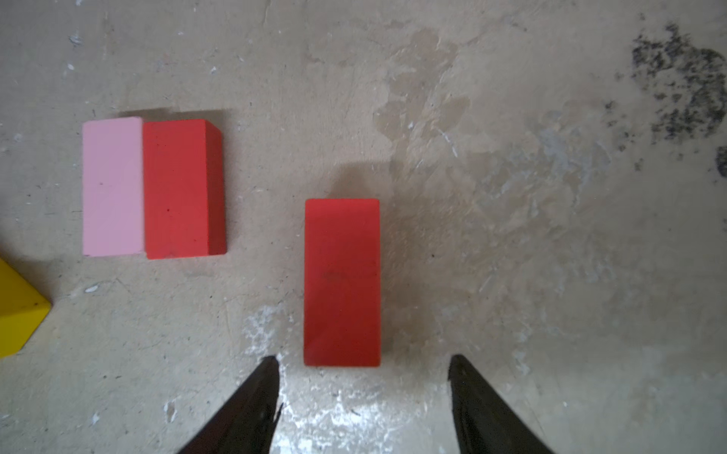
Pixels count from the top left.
- How much further along its pointing direction must the tool tip go to reach the level of the pink block at (112, 137) (millimeters)?
- That'd be 63 mm.
- Forward distance along the tool axis, fingertips to the red block at (342, 320) (millimeters)?
- 11 mm in the pointing direction.
- how far is the pink block at (112, 137) off the gripper centerline, left or right (millimeters)?
- Roughly 115 mm left for the pink block at (112, 137).
- Relative to the gripper, how far over to the left or right is the red block at (342, 320) (millimeters)?
- Close to 7 mm left.
